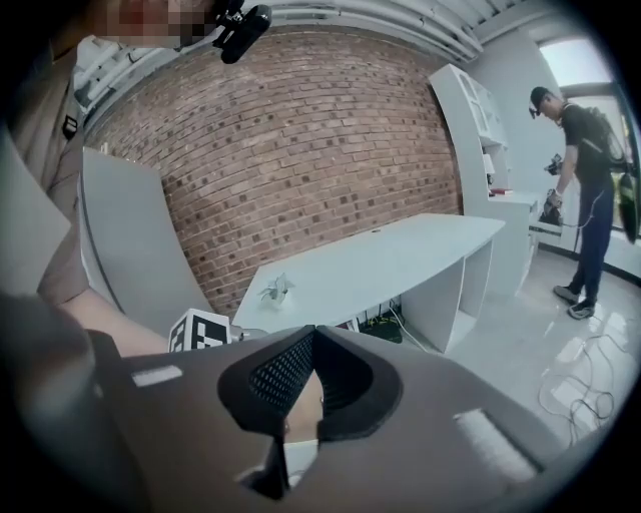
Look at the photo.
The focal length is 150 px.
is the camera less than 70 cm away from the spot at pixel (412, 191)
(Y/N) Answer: N.
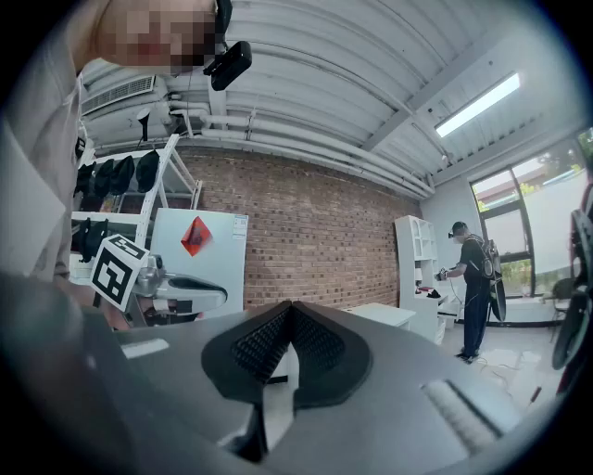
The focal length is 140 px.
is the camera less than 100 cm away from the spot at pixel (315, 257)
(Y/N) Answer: N.
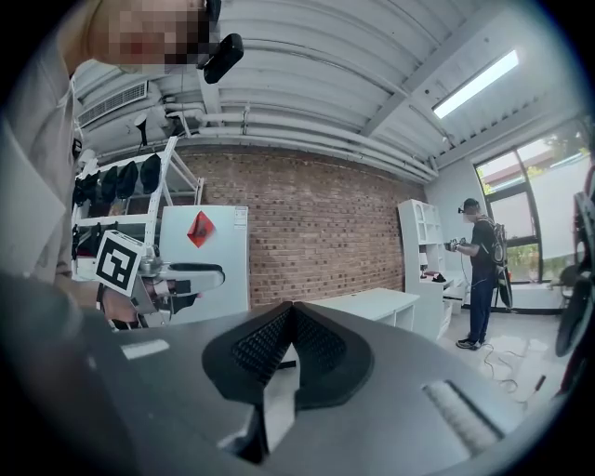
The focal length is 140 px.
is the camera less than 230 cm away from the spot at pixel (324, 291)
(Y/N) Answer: Y.
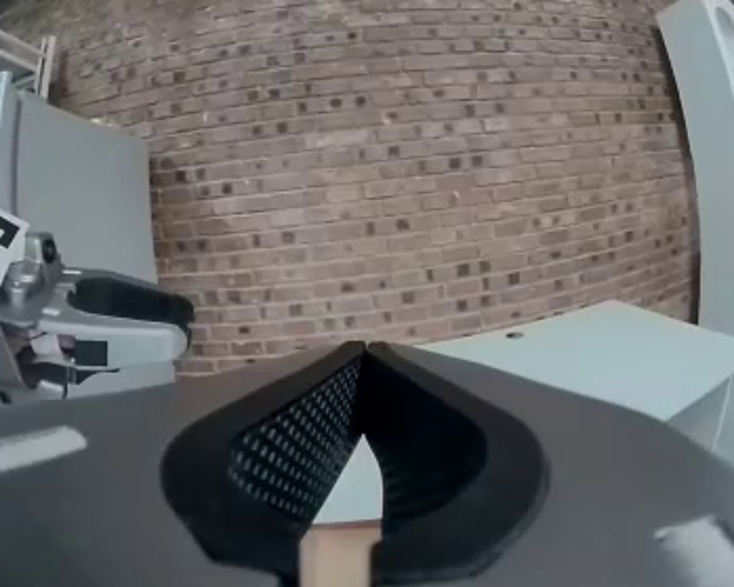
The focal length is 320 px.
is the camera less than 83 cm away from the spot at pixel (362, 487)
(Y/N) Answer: Y.
